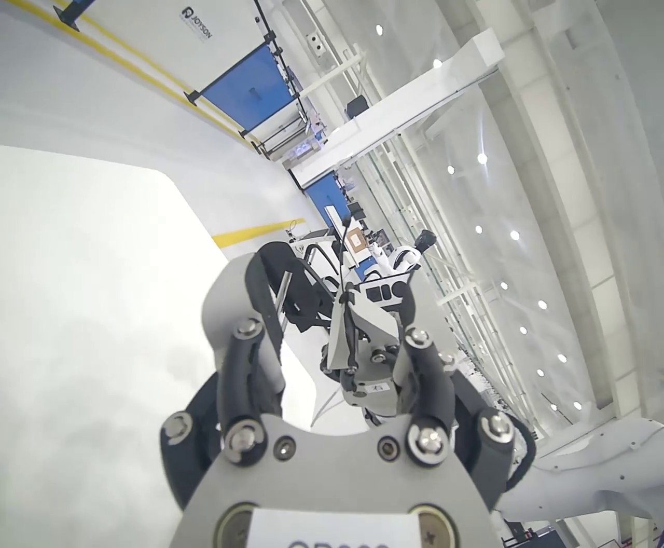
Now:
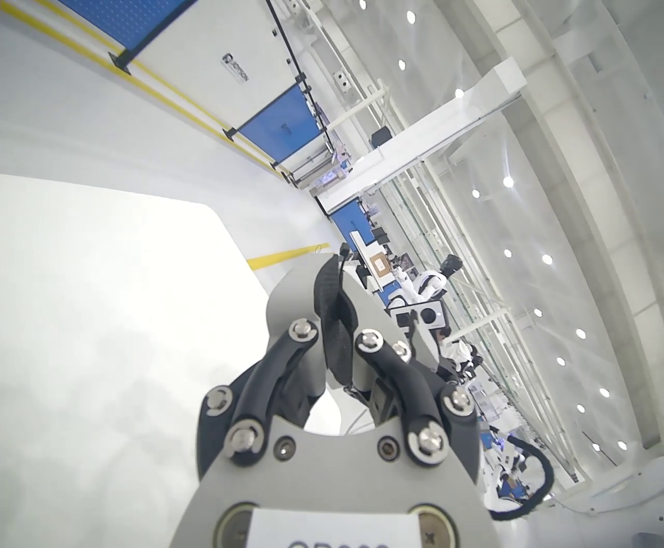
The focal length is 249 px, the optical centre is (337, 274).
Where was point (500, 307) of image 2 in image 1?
[470, 281]
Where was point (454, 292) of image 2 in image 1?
[428, 267]
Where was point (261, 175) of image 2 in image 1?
[229, 144]
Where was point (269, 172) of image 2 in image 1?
[238, 141]
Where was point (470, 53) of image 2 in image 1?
[449, 21]
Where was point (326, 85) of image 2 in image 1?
[299, 48]
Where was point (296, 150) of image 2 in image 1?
[267, 117]
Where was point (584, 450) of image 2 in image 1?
[543, 410]
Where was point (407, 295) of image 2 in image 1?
[383, 270]
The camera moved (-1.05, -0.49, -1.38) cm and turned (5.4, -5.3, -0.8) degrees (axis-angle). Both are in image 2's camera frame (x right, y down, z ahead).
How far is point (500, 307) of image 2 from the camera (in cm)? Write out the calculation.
Match in image 1: (470, 281)
Lens distortion: small
Without the rotation = (470, 281) rotated by (-5.4, 5.3, 0.8) degrees = (502, 308)
Disparity in x = 502 - 500 = 2 px, too small to triangulate
Depth by eye ~ 546.1 cm
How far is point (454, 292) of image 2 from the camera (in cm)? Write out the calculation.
Match in image 1: (428, 267)
Lens distortion: small
Without the rotation = (428, 267) rotated by (-5.4, 5.3, 0.8) degrees = (455, 292)
Disparity in x = 455 - 454 = 1 px, too small to triangulate
Depth by eye ~ 595.6 cm
